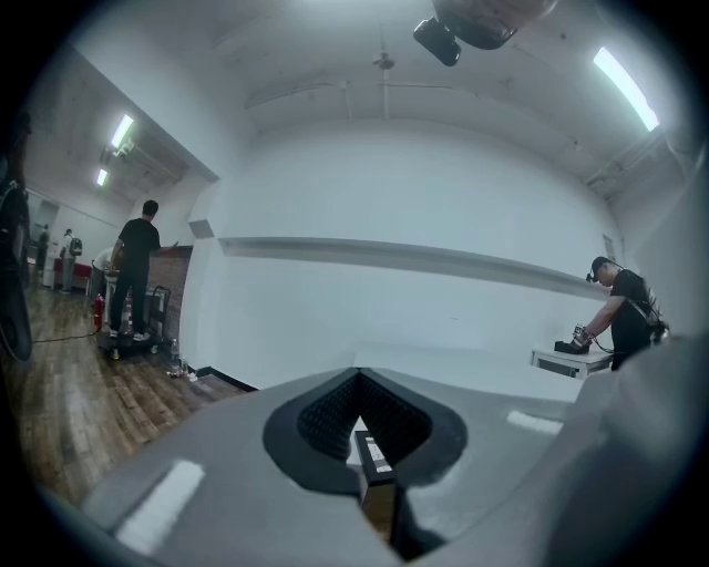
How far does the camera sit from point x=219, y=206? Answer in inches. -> Roughly 53.7 in
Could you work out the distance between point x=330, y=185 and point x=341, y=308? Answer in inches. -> Roughly 39.8 in
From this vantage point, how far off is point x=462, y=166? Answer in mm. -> Roughly 1119 mm
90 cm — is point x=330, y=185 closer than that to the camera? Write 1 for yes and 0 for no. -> 0
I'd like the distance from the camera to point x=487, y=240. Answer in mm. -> Roughly 1009 mm
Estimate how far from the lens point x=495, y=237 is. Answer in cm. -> Roughly 100.2 cm
